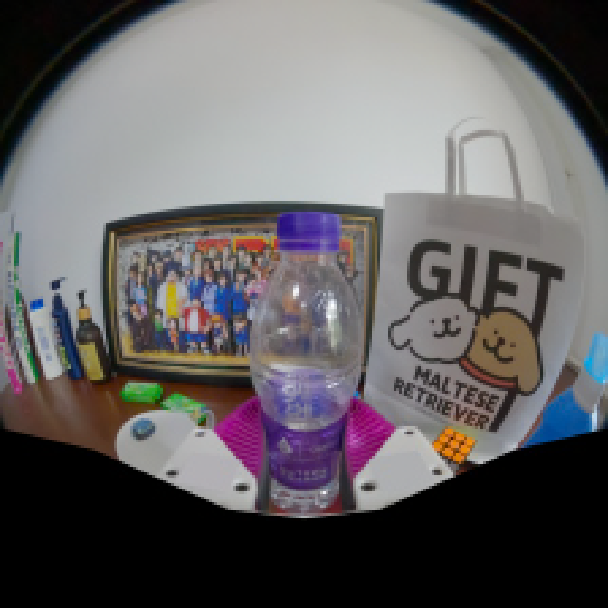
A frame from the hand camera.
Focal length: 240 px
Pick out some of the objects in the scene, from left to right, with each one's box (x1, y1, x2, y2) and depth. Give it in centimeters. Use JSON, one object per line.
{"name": "framed group photo", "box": [103, 204, 383, 385], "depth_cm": 41.1}
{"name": "green candy packet", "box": [119, 383, 163, 404], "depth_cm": 32.6}
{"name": "orange puzzle cube", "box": [434, 426, 475, 464], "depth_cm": 20.1}

